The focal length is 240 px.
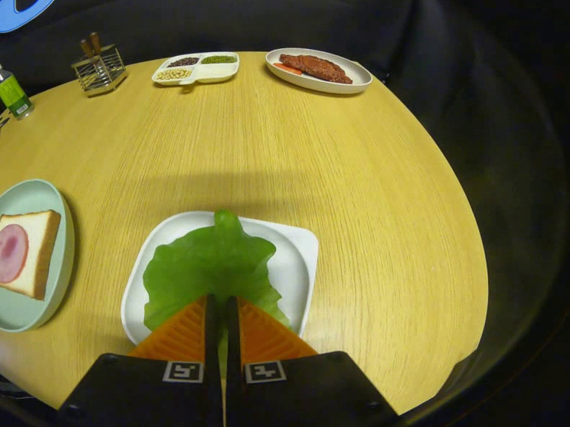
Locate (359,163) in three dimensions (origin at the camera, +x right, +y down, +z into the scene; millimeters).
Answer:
(91, -65, 267)

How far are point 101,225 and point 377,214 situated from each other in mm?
278

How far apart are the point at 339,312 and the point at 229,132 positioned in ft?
0.839

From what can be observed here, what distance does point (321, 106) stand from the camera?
321 millimetres

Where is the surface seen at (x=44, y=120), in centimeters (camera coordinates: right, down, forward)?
(-49.6, -23.8, 26.4)

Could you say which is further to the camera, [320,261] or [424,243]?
[424,243]

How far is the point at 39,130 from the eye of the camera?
0.248 m

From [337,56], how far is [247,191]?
444mm

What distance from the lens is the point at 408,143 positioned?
30.5 centimetres

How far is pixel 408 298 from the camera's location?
18.5 cm

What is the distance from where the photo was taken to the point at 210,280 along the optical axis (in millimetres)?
147

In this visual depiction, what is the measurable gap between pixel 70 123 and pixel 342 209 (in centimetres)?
47.1

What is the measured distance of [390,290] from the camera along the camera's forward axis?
0.618 ft

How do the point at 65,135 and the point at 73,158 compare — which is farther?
the point at 65,135

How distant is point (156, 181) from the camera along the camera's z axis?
21.9cm

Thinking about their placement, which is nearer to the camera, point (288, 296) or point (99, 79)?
point (288, 296)

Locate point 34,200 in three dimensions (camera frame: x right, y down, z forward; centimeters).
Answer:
(-29.1, -1.6, 16.0)

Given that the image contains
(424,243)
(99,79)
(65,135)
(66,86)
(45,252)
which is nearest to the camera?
(45,252)

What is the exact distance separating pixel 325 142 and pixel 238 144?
4.17 inches

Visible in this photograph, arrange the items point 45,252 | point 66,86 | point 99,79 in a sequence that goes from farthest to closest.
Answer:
point 66,86 → point 99,79 → point 45,252

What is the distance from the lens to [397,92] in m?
0.672

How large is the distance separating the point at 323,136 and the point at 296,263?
190 mm

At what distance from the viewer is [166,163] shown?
23.5cm
